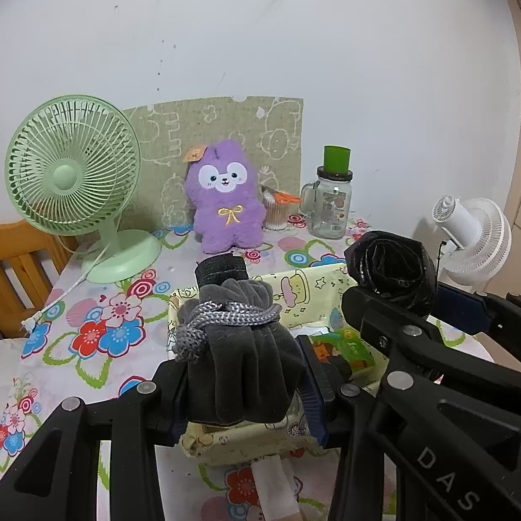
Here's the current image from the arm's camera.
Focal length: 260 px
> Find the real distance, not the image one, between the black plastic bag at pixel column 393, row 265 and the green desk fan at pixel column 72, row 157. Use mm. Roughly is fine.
361
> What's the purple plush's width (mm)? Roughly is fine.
122
